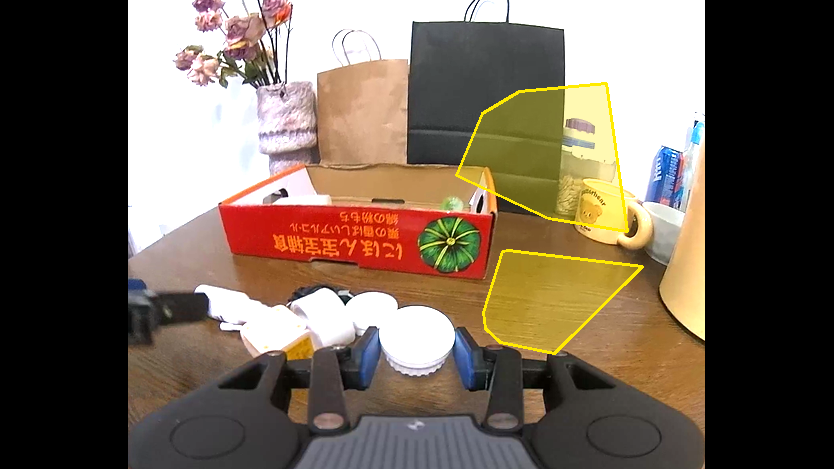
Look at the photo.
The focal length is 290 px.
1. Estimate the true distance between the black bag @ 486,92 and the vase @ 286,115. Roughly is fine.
38 cm
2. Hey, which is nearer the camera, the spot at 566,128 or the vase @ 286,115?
the spot at 566,128
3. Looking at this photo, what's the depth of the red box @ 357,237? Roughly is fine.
29 cm
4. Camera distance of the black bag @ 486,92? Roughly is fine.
42 cm
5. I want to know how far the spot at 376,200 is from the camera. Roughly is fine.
52 cm
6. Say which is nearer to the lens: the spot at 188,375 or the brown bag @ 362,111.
the spot at 188,375
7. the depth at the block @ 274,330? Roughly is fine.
17 cm
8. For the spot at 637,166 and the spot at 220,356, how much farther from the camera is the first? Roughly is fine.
30 cm
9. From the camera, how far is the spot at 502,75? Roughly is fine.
41 cm
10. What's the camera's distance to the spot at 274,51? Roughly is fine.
44 cm
